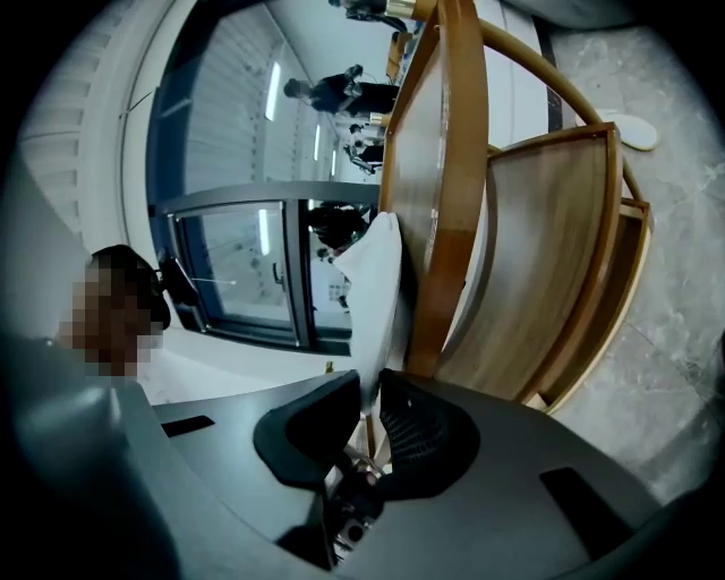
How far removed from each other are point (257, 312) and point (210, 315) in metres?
0.40

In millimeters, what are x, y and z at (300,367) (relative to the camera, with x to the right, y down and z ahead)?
(-384, 446, 898)

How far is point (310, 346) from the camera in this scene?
1.03 meters

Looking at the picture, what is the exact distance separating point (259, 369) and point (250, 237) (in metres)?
0.73

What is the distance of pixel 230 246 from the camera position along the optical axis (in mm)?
796

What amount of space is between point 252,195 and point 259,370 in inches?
35.69

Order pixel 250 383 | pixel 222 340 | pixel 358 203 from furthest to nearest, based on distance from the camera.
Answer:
pixel 222 340, pixel 250 383, pixel 358 203

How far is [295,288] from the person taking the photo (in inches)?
33.14

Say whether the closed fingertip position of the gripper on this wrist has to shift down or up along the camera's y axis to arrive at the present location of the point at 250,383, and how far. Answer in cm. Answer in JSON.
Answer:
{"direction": "down", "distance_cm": 48.1}

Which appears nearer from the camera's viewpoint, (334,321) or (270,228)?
(270,228)

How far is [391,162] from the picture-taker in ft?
0.82

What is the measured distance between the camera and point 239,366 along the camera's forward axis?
82.5 cm

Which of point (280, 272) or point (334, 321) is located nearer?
point (280, 272)

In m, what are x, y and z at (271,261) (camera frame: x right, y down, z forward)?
(-0.513, -0.152, 0.836)

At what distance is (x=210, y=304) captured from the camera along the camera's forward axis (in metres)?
0.94

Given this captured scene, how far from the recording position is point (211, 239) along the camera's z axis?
0.77 meters

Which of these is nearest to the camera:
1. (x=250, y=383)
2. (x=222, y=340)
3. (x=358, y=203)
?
(x=358, y=203)

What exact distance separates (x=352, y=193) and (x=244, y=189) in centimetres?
48.4

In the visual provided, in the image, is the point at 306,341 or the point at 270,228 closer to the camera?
the point at 270,228

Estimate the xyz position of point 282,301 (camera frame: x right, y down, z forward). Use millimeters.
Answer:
(-510, 73, 965)

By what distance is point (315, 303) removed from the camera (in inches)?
42.66

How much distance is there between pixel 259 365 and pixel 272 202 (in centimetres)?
87.8

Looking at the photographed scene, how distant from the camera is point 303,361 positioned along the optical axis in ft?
3.05

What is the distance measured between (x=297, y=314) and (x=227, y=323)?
0.65m

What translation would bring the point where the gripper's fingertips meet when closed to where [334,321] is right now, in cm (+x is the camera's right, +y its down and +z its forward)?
(-23.3, 17.4, 110.9)

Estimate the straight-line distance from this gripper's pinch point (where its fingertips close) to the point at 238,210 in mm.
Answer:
921
